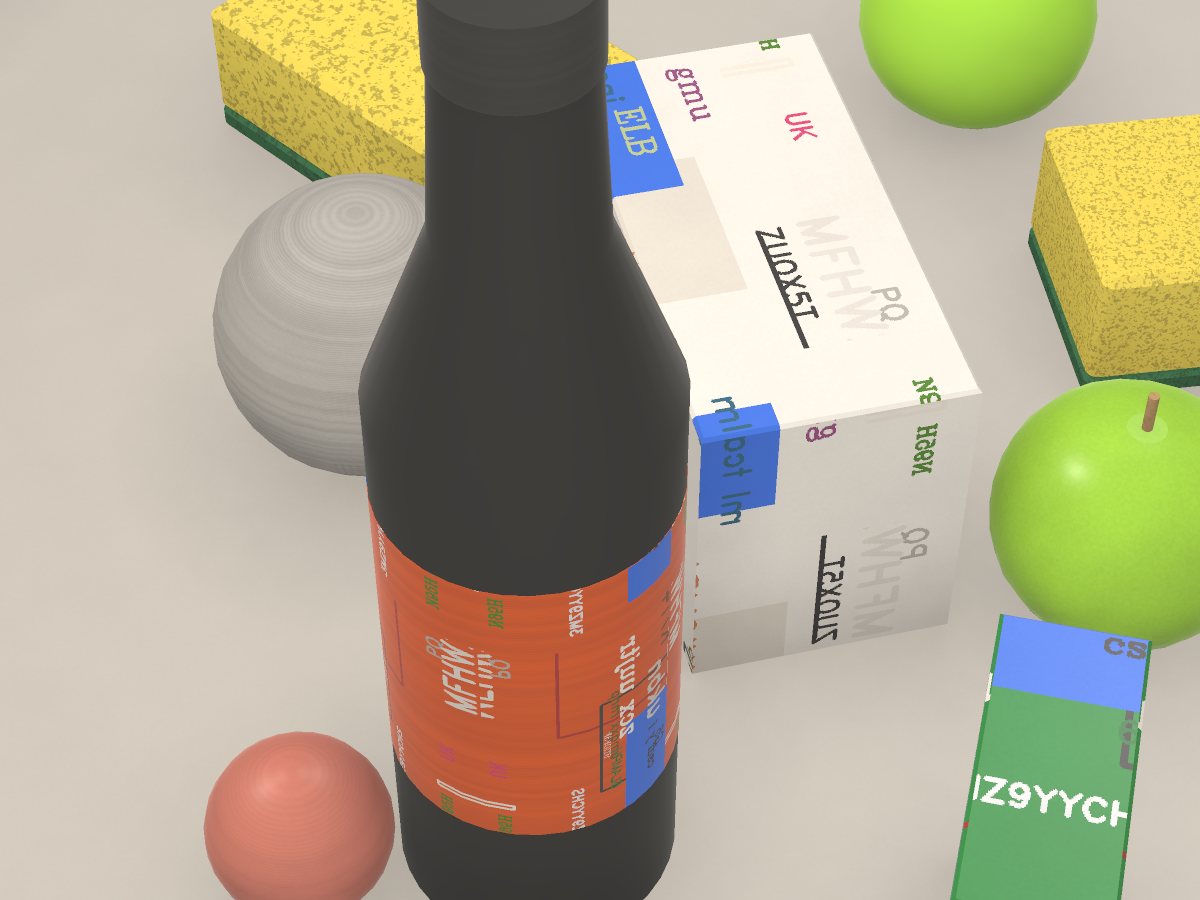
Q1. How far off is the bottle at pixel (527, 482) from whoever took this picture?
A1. 0.453 m from the camera.

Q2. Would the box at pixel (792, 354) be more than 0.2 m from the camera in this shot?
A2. Yes

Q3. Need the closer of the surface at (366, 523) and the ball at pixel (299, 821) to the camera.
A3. Looks like the ball at pixel (299, 821).

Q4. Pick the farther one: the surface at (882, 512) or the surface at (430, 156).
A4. The surface at (882, 512), I'd say.

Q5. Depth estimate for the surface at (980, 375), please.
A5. 0.671 m, roughly.

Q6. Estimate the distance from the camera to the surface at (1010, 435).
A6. It's roughly 0.657 m from the lens.

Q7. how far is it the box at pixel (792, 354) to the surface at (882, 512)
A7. I'd say 0.043 m.

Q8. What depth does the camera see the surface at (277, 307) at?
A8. Approximately 0.600 m.

